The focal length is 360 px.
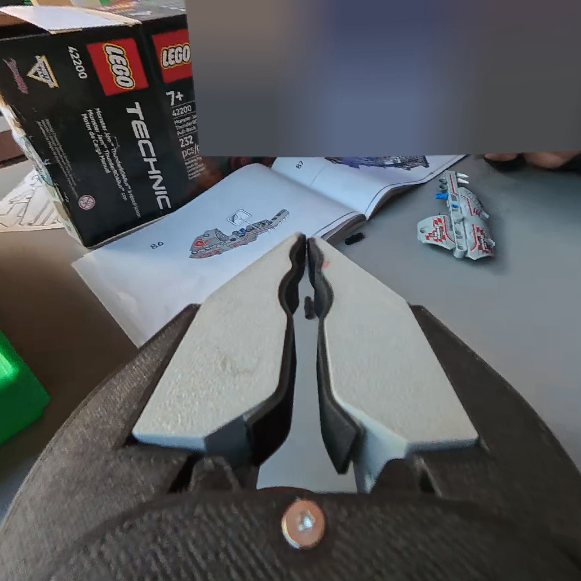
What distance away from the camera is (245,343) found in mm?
85

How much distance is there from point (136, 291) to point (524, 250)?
28.7cm

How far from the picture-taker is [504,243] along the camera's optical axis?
27.5 centimetres

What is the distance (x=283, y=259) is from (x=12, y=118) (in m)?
0.23

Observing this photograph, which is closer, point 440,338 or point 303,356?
point 440,338

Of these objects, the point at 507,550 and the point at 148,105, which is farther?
the point at 148,105

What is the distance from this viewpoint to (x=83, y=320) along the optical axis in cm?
24.2

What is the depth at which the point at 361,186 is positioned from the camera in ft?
1.03

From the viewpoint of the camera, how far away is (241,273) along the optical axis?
10.9cm

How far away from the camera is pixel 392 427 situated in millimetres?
67

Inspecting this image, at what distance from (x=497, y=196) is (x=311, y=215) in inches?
7.09

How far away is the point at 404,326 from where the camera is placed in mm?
88

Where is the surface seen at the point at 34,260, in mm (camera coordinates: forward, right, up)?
(287, -195, 25)

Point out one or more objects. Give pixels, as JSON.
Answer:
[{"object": "small black pin", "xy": [309, 306]}]

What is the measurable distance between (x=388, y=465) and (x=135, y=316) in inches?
8.19

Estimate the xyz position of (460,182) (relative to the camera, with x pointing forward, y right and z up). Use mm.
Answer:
(305, 150, 96)

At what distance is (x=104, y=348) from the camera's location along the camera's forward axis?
225 millimetres
